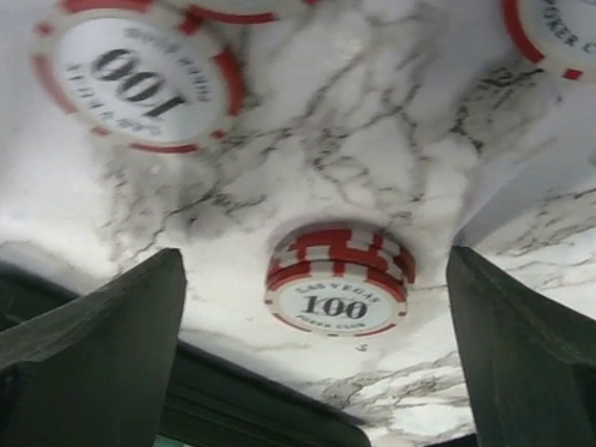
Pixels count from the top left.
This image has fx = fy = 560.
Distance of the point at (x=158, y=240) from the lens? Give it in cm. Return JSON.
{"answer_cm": 16.4}
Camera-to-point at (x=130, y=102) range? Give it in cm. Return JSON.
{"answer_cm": 11.4}
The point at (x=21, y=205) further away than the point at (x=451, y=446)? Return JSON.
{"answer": false}
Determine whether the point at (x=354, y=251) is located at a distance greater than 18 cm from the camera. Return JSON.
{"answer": false}
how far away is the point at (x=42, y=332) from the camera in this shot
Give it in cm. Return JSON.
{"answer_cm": 9.4}
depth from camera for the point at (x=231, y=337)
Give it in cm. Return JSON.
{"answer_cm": 21.7}
